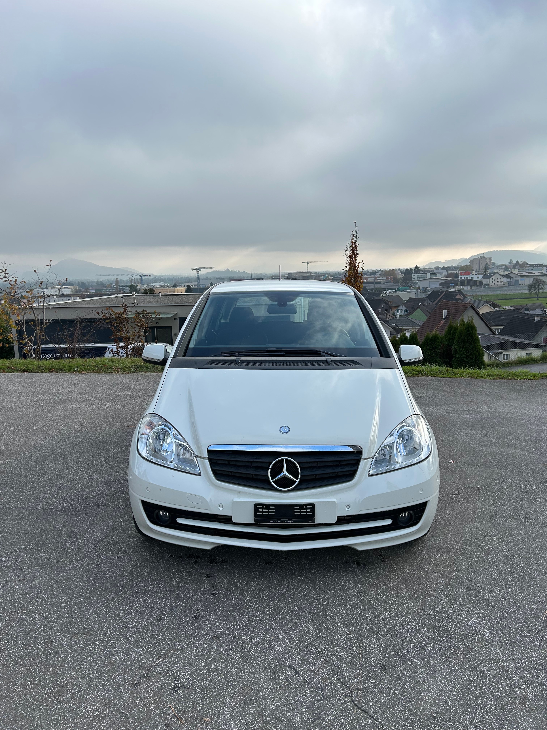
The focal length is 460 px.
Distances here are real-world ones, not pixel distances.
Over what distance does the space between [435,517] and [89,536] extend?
92.4 inches

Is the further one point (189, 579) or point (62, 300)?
point (62, 300)

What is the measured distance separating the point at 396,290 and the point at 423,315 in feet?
36.0

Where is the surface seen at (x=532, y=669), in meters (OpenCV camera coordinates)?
(1.10, 1.29, 1.94)

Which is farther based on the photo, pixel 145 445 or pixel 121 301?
pixel 121 301

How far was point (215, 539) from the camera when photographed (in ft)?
7.88

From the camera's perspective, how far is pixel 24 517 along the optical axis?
3.24 meters

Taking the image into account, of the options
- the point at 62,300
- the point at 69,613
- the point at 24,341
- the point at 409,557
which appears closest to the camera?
the point at 69,613

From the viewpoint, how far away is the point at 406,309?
55.1m

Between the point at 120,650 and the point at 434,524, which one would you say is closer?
the point at 120,650

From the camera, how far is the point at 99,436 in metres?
4.96

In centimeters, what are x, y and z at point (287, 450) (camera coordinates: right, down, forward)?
(7, 44, 236)

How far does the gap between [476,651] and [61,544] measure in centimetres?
240

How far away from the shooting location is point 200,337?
11.4 feet

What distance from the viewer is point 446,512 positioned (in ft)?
10.9

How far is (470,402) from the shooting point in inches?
262

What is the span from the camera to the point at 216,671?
1.91 meters

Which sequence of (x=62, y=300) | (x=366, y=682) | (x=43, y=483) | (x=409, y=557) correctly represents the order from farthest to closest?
(x=62, y=300) → (x=43, y=483) → (x=409, y=557) → (x=366, y=682)

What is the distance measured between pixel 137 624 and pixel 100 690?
36 cm

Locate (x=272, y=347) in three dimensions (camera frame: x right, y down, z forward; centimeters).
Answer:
(-1, -13, 332)

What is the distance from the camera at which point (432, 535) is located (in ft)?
9.82

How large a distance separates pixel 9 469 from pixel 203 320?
88.5 inches

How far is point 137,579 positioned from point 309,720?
121 cm
